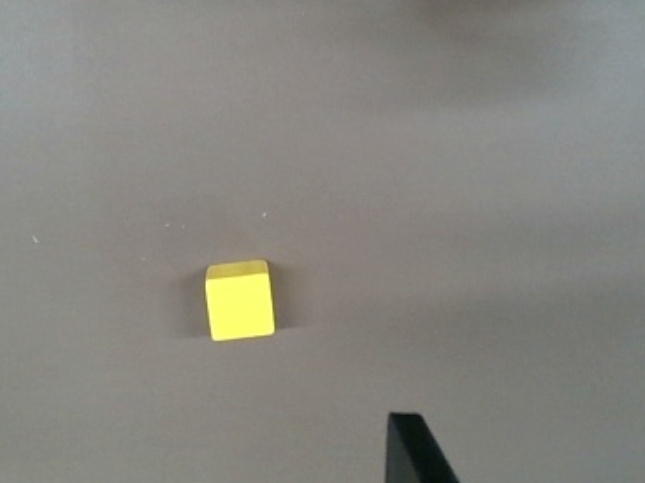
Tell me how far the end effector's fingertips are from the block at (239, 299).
359 mm
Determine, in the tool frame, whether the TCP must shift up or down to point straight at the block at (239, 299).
down
